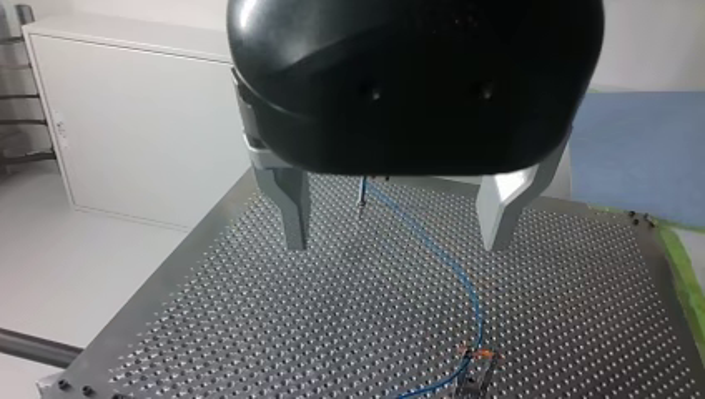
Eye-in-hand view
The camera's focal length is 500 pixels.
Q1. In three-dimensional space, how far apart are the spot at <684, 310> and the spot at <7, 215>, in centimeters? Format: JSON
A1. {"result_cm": 223.2}

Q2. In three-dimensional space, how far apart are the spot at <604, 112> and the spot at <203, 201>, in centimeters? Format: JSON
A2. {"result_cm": 136.2}

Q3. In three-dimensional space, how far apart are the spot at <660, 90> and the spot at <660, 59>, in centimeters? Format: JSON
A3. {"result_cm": 9.2}

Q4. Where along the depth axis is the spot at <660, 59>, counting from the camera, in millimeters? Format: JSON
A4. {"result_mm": 1400}

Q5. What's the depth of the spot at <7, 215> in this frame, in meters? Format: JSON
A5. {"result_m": 1.981}

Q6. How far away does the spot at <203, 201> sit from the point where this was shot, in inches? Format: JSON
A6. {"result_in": 74.3}

